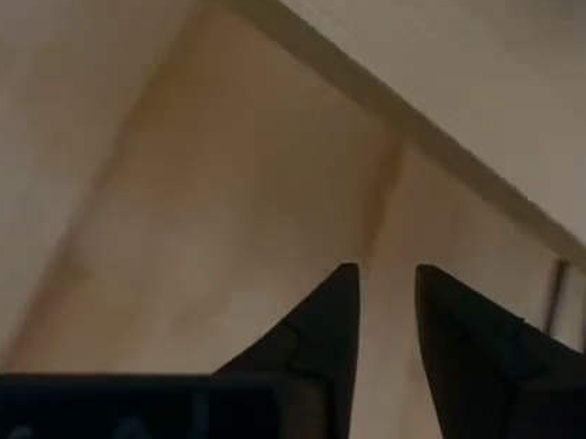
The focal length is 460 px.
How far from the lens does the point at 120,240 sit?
21.3 centimetres

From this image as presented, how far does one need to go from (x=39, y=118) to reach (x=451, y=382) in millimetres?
198

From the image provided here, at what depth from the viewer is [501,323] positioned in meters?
0.071

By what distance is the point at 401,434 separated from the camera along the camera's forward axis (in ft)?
0.852

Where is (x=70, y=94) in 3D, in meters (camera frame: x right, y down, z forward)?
(-0.096, -0.055, 0.211)

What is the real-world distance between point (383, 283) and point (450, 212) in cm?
7.1

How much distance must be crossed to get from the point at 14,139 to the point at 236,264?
0.107 m

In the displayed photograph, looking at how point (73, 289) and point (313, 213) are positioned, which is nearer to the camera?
point (73, 289)

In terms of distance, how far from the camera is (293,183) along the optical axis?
250 mm

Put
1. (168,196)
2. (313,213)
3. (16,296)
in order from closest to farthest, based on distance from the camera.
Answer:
(16,296)
(168,196)
(313,213)

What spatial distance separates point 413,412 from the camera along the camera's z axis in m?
0.265

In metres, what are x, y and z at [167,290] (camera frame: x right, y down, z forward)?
(-0.056, 0.032, 0.218)

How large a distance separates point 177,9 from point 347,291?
20.0 centimetres

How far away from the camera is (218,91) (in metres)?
0.238

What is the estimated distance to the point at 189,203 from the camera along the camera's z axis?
227mm

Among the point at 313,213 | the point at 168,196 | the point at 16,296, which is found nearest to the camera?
the point at 16,296

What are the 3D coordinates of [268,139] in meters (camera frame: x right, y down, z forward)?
(-0.012, -0.042, 0.247)

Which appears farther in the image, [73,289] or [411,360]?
[411,360]

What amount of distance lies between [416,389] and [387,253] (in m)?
0.082

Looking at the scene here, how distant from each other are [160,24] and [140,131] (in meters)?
0.055

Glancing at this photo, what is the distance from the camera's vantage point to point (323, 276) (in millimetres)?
251

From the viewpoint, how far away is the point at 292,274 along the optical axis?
0.800ft

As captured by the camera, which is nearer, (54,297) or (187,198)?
(54,297)
